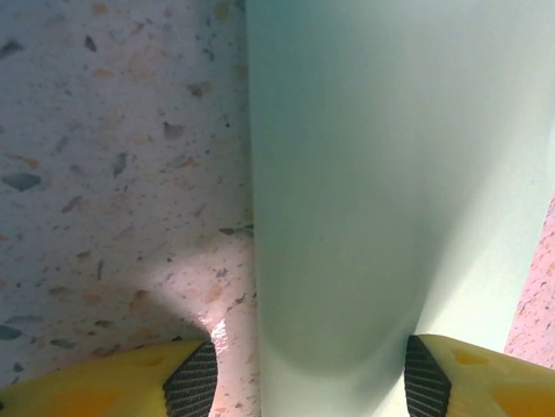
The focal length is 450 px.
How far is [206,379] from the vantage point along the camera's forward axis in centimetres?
9.4

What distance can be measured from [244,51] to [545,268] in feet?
0.381

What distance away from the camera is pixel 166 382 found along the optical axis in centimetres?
7.1

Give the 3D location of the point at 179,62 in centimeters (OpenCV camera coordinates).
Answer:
(-1.4, -2.1, 6.3)

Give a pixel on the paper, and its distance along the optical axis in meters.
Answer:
[393, 143], 0.083 meters

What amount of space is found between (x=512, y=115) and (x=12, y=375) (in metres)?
0.107

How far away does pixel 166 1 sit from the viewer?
0.193ft

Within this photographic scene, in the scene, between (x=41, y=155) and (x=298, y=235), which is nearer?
(x=41, y=155)

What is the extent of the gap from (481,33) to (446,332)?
0.079 m

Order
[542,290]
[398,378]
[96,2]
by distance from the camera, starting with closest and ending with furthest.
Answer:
[96,2], [398,378], [542,290]

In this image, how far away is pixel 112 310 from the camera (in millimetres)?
80

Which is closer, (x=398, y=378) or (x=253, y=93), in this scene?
(x=253, y=93)

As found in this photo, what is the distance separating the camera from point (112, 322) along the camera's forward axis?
0.265ft

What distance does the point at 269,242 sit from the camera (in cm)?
8.4

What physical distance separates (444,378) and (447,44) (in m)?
0.056

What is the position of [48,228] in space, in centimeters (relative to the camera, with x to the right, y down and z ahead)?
(-3.4, 0.3, 6.8)

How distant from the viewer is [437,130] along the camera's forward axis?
3.38 inches

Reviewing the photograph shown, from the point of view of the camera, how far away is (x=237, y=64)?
66 millimetres
